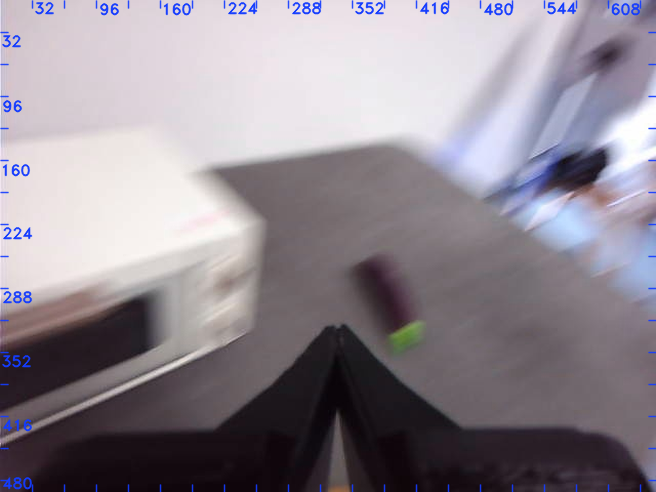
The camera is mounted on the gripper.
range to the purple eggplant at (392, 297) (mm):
667
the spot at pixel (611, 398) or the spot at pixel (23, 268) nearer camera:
spot at pixel (23, 268)
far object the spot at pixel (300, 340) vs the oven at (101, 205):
spot at pixel (300, 340)
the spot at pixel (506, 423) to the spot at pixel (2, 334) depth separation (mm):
266
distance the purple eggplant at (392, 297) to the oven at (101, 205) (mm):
399
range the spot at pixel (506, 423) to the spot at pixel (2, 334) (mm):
544
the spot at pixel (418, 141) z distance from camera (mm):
1239
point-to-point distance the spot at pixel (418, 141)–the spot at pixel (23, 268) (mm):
1045
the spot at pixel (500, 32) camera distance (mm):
1154
